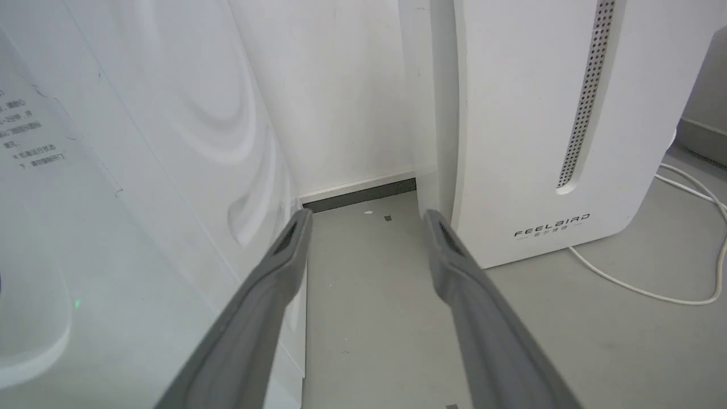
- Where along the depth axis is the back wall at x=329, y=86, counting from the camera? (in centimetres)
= 64.9
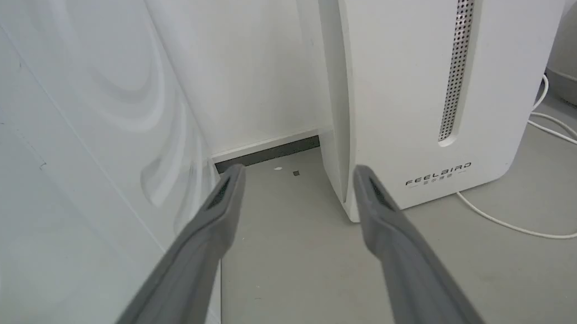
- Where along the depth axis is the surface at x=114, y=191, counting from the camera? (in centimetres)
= 28.3
